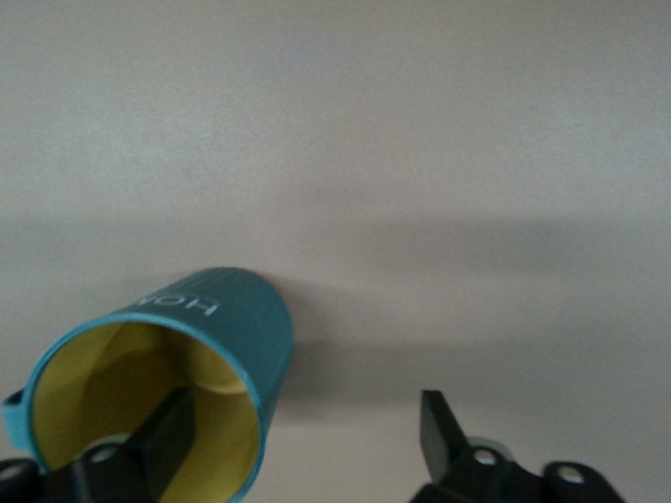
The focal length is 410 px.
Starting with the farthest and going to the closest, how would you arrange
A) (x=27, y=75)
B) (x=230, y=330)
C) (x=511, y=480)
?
(x=27, y=75)
(x=230, y=330)
(x=511, y=480)

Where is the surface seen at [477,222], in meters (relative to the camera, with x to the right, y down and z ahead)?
(0.074, -0.016, 0.215)

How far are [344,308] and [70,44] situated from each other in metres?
0.197

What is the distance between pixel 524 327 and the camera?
0.223 m

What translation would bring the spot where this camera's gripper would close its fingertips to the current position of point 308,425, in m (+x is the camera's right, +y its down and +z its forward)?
(-0.006, 0.041, 0.072)

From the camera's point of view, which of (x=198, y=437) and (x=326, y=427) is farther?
(x=326, y=427)

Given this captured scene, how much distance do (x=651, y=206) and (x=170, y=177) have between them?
255mm

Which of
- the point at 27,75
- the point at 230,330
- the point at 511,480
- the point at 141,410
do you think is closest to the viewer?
the point at 511,480

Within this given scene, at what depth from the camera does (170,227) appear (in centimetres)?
22.0

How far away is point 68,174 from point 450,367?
0.234 metres

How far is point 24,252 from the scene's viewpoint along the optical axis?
0.735 feet

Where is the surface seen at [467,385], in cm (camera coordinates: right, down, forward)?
(7.3, 7.5, 22.9)

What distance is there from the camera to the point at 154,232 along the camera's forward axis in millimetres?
220

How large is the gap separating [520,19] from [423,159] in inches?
3.24

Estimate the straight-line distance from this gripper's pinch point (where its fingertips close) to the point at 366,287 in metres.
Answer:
0.076

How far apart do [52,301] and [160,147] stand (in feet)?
0.357

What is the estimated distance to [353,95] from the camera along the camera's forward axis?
0.206 m

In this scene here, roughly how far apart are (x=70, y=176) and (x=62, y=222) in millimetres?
26

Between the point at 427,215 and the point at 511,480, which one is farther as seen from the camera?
the point at 427,215

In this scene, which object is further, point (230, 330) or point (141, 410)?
point (141, 410)

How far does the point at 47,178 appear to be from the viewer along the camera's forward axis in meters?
0.217

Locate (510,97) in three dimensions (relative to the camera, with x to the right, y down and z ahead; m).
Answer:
(0.087, -0.079, 0.204)

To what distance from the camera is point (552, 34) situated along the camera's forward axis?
0.199 meters

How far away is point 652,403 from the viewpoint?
0.228 metres

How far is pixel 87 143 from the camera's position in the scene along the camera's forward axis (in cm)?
21.3

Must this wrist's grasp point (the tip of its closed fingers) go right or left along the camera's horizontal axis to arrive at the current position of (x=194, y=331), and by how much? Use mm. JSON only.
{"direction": "left", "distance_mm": 38}

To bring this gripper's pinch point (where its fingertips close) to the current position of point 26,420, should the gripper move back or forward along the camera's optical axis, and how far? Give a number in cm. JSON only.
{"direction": "back", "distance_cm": 3.0}
